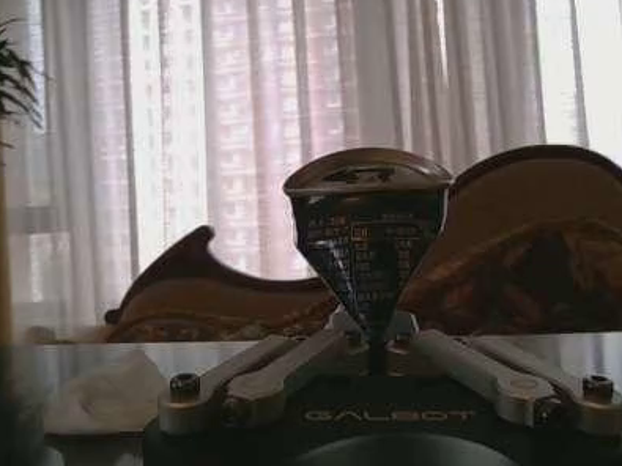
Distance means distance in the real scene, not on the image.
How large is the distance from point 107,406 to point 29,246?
263.9 centimetres

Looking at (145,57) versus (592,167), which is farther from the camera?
(145,57)

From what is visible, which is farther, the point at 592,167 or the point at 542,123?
the point at 542,123

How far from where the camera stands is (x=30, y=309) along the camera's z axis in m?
2.84

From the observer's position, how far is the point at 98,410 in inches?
17.28

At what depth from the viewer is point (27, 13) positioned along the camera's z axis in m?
2.76

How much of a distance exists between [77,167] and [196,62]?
0.71 meters

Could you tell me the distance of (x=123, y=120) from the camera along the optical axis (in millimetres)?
2673

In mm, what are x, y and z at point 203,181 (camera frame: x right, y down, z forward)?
(-446, -219, 2608)

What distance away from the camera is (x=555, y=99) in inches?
92.26

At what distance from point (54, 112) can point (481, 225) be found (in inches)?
77.86

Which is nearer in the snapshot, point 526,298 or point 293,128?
point 526,298

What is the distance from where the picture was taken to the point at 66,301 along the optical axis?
278.8cm

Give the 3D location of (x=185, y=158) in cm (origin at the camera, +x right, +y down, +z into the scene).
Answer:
(-52.9, -32.0, 261.8)

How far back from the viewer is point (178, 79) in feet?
8.56

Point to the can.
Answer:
(369, 229)

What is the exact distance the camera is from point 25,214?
2.83 metres

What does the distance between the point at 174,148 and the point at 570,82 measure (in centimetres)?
164.2
